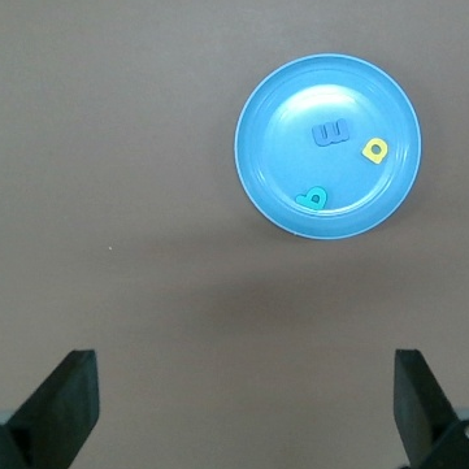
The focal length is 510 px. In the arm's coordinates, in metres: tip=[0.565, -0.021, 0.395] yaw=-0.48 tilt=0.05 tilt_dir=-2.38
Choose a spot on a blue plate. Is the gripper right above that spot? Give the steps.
Blue plate: at (329, 129)
Going straight down, the gripper lands at: (275, 179)
Gap right in the image ≈ 0.060 m
Gap up in the image ≈ 0.054 m
Image right, in the arm's axes = (cos(yaw), sin(yaw)) = (cos(-0.48), sin(-0.48)) = (0.887, -0.462)
Image up, in the arm's axes = (-sin(yaw), cos(yaw)) = (0.462, 0.887)
Move = gap right × image right + gap up × image up = 0.060 × (0.887, -0.462) + 0.054 × (0.462, 0.887) = (0.078, 0.020) m
New position = tip + move = (0.565, -0.021) + (0.078, 0.020) = (0.643, -0.001) m
Distance to move = √(0.078² + 0.020²) = 0.081 m
Lined up (within 0.02 m)? 0.081 ≥ 0.02, so no
